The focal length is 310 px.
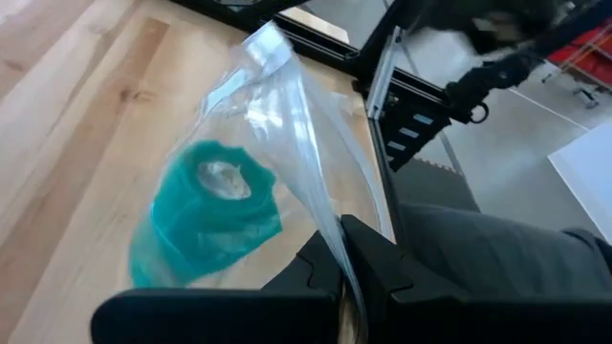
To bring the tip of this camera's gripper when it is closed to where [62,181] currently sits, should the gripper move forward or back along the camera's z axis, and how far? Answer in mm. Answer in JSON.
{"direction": "forward", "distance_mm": 137}

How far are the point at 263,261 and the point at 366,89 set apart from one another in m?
0.371

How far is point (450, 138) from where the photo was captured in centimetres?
231.4

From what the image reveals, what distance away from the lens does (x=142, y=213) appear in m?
0.259

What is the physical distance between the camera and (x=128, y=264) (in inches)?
9.13

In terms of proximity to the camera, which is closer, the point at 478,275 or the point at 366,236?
the point at 366,236

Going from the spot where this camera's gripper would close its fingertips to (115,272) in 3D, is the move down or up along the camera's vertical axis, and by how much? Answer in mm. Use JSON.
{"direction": "down", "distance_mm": 53}

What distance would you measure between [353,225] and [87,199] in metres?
0.244

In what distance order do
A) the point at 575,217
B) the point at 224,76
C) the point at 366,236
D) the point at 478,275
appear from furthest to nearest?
the point at 575,217
the point at 478,275
the point at 224,76
the point at 366,236

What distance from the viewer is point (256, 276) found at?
27.1cm

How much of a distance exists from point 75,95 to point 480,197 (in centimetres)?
219.6

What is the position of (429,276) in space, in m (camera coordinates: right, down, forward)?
(0.025, 0.021, 0.063)

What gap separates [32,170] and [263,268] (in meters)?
0.200

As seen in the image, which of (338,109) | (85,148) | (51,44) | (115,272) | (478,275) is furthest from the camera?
(478,275)

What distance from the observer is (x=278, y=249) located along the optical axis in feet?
0.970

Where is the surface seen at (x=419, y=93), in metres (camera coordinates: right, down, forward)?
(0.221, -0.162, 0.614)

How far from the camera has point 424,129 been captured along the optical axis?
66.2cm

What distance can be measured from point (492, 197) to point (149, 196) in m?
2.292

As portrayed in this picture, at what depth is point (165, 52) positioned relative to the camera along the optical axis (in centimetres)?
38.8

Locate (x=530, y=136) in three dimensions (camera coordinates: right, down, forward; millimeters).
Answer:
(2276, -393, 3141)

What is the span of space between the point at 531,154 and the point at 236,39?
3.251 m

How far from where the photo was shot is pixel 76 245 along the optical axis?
224mm

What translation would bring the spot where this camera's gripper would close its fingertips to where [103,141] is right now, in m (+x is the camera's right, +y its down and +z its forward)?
(-0.197, -0.049, 0.171)

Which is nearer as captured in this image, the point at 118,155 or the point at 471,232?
the point at 118,155

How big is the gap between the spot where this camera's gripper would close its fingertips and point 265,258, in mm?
191

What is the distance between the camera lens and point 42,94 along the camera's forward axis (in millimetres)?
282

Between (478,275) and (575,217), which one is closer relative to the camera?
(478,275)
